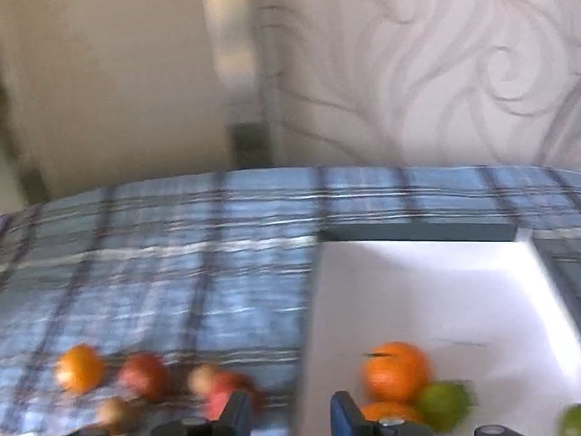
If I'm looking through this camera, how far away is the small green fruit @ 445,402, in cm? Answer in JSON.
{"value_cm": 22.7}
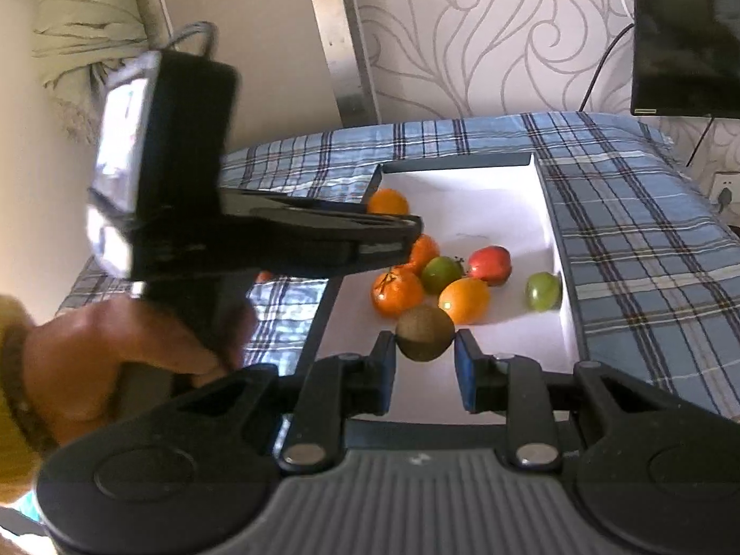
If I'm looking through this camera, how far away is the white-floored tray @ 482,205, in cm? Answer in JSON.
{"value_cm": 40.1}
